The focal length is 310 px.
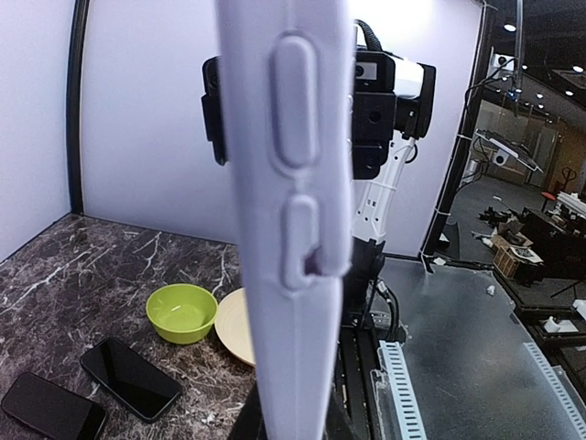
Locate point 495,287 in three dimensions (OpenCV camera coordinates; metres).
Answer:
(0.590, 0.185, 0.735)

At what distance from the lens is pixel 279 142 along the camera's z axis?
0.041 meters

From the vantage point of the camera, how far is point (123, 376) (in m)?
0.352

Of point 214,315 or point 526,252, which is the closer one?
point 214,315

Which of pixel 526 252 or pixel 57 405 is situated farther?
pixel 526 252

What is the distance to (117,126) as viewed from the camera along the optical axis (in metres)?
0.721

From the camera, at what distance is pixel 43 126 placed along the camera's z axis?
595 millimetres

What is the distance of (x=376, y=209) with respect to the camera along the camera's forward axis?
50.4 cm

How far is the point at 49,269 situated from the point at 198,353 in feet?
1.231

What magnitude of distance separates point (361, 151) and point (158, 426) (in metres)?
0.380

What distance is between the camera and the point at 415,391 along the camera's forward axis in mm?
413

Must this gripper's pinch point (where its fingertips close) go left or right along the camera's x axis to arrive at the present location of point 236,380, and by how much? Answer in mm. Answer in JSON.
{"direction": "left", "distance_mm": 72}

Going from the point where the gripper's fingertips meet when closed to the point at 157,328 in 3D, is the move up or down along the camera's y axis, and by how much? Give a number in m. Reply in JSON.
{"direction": "down", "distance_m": 0.100}

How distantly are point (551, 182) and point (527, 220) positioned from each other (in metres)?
2.595

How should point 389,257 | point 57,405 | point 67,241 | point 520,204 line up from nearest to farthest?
point 57,405, point 67,241, point 389,257, point 520,204

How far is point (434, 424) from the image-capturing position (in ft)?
1.165

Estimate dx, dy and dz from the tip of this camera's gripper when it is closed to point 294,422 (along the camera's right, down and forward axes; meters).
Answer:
(-0.001, -0.012, -0.035)

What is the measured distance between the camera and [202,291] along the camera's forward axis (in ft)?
1.628

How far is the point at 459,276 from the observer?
0.766 m

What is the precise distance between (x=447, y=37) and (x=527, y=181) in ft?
19.795

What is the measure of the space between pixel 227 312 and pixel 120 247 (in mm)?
328

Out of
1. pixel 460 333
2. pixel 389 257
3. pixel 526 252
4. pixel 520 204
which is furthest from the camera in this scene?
pixel 520 204

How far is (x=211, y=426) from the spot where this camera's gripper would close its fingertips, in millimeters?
37

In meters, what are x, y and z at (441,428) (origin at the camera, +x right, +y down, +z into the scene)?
(0.226, 0.300, 0.349)

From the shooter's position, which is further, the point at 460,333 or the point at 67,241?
the point at 67,241

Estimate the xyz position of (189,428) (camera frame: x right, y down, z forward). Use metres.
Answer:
(-0.120, 0.255, 0.318)

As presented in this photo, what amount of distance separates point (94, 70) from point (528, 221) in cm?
400.1
